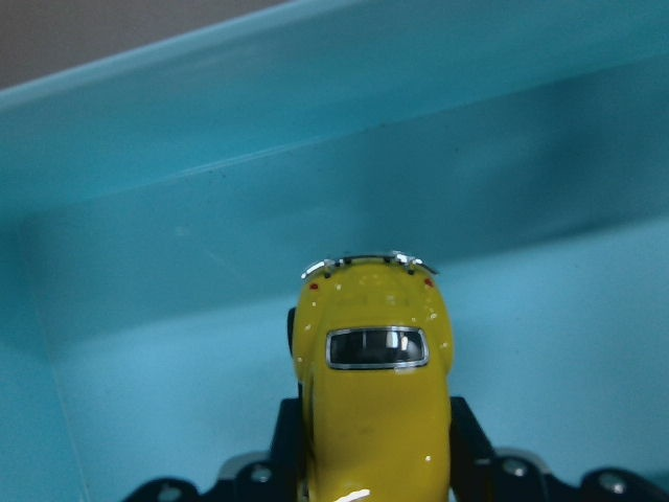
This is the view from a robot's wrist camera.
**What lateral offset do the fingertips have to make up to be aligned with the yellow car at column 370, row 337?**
Left 0.3cm.

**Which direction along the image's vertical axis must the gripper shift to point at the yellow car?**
Up.

